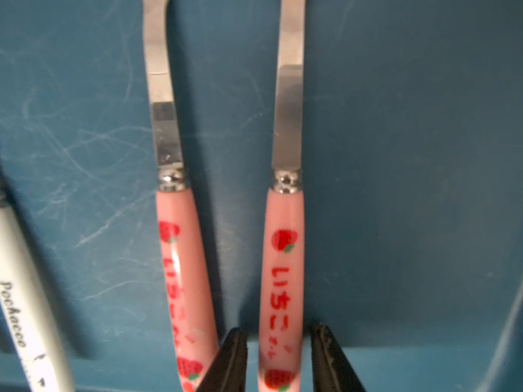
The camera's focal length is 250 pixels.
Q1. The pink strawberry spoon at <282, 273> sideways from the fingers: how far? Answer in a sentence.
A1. The lateral move that lines the hand up with the pink strawberry spoon at <282, 273> is 0.001 m to the left.

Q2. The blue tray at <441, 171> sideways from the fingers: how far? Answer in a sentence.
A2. The lateral move that lines the hand up with the blue tray at <441, 171> is 0.046 m to the right.

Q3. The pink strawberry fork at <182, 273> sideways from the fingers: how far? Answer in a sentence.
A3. The lateral move that lines the hand up with the pink strawberry fork at <182, 273> is 0.033 m to the left.

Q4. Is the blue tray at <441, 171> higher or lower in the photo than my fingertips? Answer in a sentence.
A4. In the photo, the blue tray at <441, 171> appears higher than the fingertips.

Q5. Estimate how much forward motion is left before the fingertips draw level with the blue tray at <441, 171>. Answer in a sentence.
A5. The along-axis distance from the fingertips to the blue tray at <441, 171> works out to 0.009 m.

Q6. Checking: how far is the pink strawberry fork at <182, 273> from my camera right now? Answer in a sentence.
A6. Looking through the camera, the pink strawberry fork at <182, 273> is about 0.080 m away.

